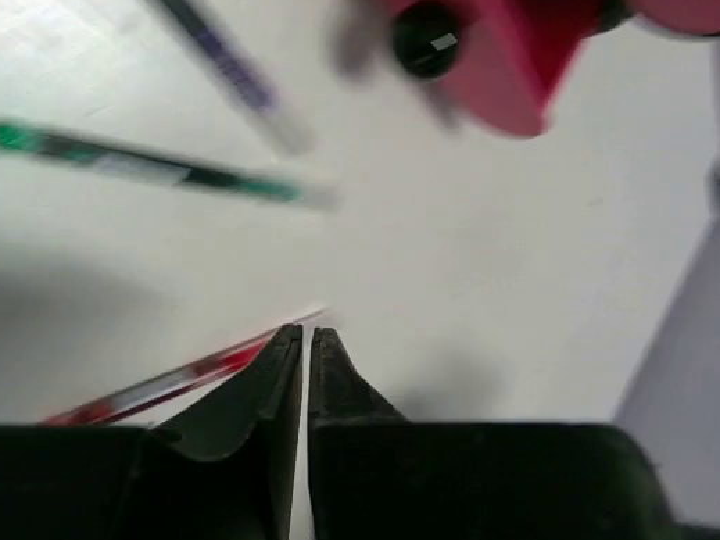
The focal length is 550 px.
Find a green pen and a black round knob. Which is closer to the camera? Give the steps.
Green pen: at (9, 136), depth ≈ 16.2 cm
Black round knob: at (427, 25), depth ≈ 20.5 cm
Comparison: 16.2 < 20.5
Closer: green pen
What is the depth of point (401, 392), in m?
0.358
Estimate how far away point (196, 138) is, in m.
0.204
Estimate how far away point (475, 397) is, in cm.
43.4
